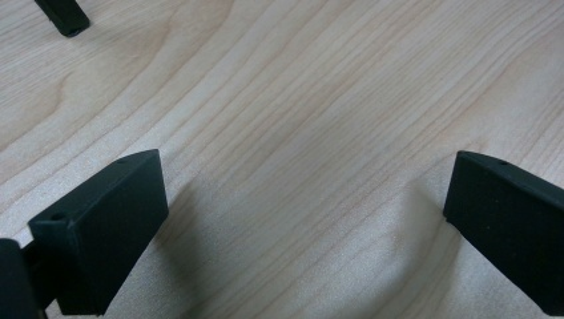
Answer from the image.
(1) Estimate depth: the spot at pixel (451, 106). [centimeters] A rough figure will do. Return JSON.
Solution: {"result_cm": 13}
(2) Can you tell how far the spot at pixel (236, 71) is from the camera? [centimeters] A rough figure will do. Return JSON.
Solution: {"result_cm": 14}
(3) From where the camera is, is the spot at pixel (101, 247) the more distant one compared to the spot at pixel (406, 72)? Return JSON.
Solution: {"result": false}
